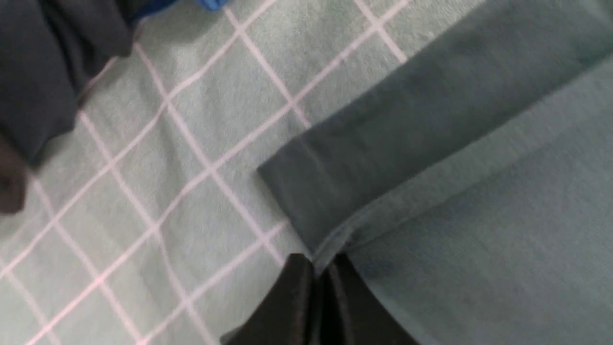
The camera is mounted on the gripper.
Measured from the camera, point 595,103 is 0.139m away.
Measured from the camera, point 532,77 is 0.147m away.
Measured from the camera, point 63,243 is 0.229m away.
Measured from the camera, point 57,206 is 0.229m away.
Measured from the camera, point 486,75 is 0.151m away.
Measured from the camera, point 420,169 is 0.162m away.
